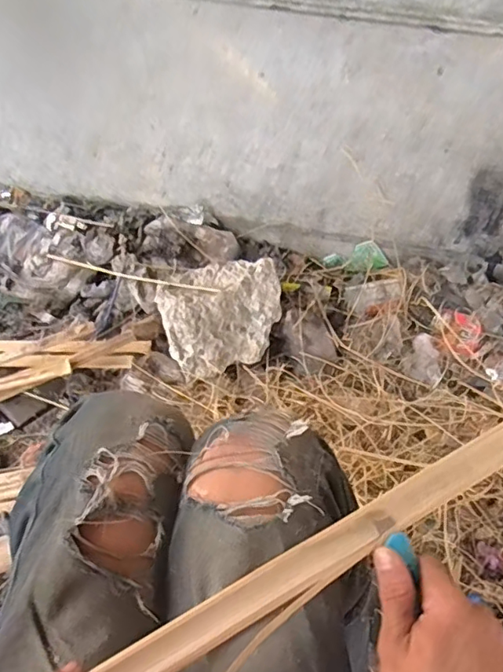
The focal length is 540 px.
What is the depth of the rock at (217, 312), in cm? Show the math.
Edges: (161, 323), (281, 288)
True span ≈ 22.5 cm
Apparent span = √((281 - 161)² + (323 - 288)²) = 125 px
Depth = focal length · true span / apparent span = 540 · 22.5 / 125 = 97.2 cm
